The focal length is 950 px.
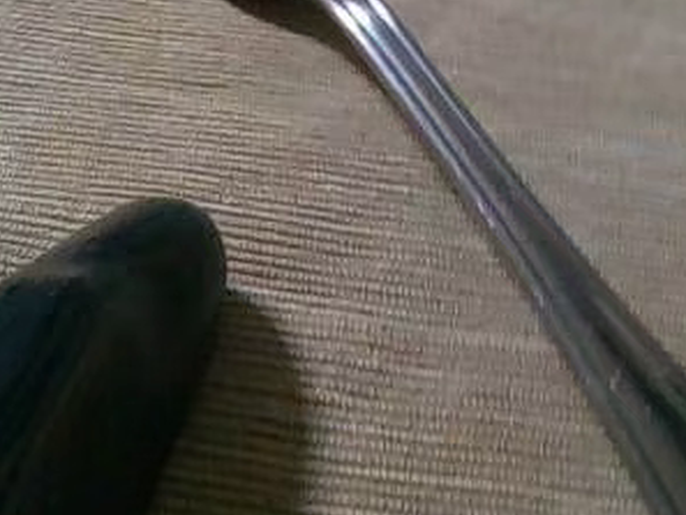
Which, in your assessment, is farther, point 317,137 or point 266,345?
point 317,137

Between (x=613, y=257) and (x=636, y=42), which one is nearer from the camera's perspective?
(x=613, y=257)

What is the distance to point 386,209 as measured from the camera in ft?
0.395

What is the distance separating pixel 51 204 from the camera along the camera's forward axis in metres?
0.122

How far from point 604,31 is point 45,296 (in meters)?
0.101

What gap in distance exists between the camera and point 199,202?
122mm

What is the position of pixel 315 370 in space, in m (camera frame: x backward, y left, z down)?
(-0.106, 0.003, 0.012)

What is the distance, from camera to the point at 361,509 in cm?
9.5

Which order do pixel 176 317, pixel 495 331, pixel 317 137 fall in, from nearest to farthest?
pixel 176 317 < pixel 495 331 < pixel 317 137

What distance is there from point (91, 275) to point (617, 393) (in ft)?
0.186

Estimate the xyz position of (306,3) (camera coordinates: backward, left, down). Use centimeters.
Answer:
(-14.7, 0.6, -4.1)

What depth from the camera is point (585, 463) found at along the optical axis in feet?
0.319

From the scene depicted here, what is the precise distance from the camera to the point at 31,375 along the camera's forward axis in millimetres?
69

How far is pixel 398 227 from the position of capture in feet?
0.388

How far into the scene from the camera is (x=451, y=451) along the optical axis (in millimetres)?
99

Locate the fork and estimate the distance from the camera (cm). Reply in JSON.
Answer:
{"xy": [377, 49], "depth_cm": 13.7}

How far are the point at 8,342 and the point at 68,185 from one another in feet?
0.182
